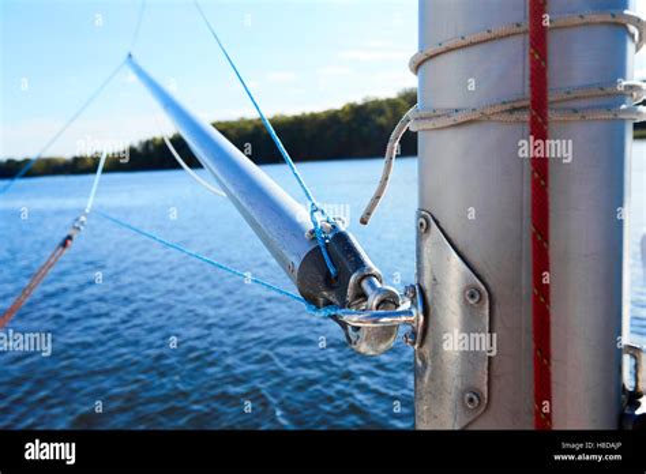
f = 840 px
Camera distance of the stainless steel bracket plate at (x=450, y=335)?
53.0 cm

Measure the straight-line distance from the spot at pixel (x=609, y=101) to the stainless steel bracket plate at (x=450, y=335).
17.2 cm

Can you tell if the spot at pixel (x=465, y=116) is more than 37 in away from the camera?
no

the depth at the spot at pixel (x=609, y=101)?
49.6 cm

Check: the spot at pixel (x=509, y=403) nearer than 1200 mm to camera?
yes

